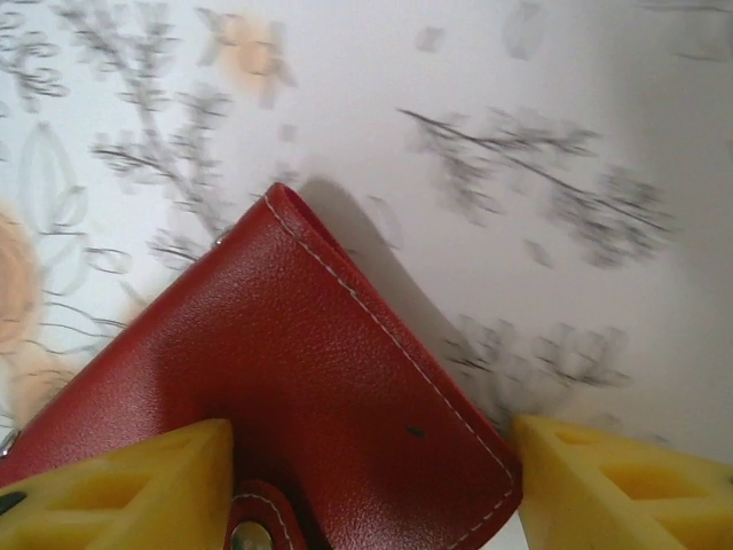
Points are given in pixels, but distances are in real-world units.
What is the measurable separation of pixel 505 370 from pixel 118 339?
0.083 metres

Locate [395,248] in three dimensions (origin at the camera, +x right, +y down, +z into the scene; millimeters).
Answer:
(5, -6, 94)

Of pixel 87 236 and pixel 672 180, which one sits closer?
pixel 672 180

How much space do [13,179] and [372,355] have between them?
100mm

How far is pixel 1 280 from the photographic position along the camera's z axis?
11.2 cm

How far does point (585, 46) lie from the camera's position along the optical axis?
8.4cm

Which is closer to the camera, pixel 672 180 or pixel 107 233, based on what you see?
pixel 672 180

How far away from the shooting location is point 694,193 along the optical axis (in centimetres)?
8.3

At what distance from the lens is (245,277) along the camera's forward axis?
87 millimetres

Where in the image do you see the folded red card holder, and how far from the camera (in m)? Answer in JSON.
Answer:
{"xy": [309, 367], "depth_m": 0.086}

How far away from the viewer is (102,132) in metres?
0.103

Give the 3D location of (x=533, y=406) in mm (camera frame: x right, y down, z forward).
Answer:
(34, 27, 92)

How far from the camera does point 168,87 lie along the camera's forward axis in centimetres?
9.9

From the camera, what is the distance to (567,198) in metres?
0.087

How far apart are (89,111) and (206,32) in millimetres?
34

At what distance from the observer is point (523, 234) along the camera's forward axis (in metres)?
0.089

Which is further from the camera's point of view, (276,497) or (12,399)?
(12,399)
